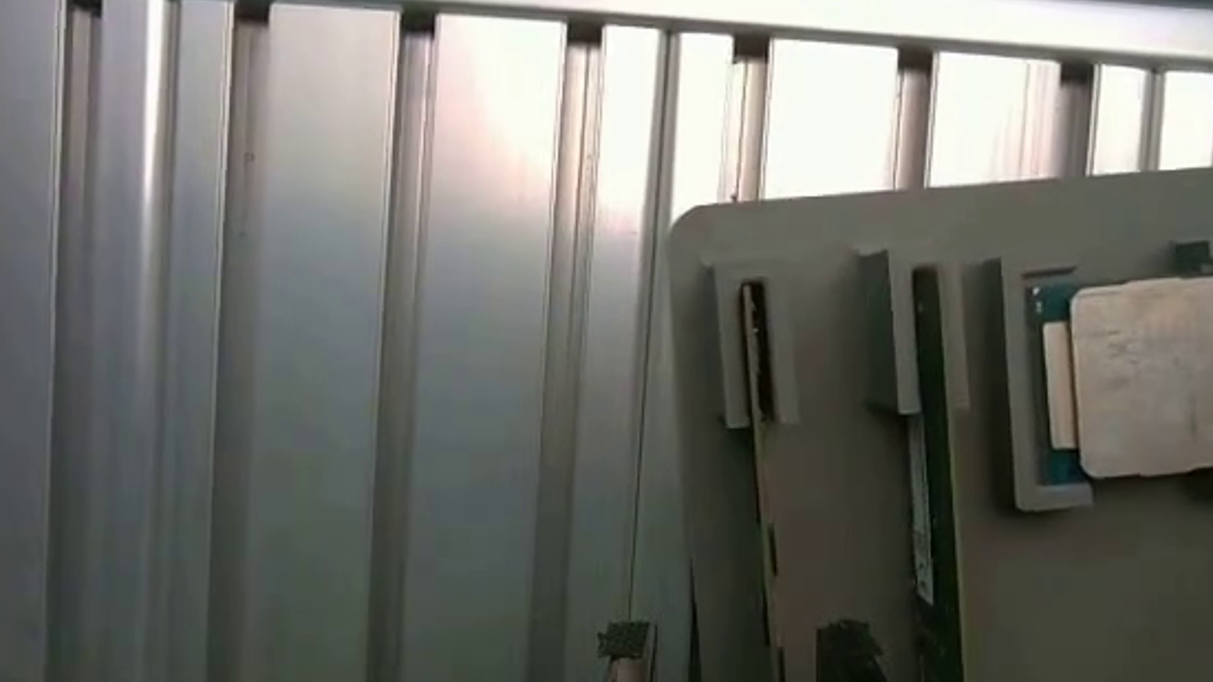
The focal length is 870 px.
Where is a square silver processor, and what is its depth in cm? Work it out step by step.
Pixel: (1158, 345)
Endpoints: (1161, 278), (1170, 473)
Apparent span = sqrt((1170 - 1161)**2 + (473 - 278)**2) = 195 px
True span ~ 4.3 cm
Distance from the camera = focal length * true span / apparent span = 870 * 4.3 / 195 = 19.2 cm
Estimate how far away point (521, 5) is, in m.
0.206
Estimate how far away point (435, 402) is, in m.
0.208
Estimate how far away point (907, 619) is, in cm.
20.6
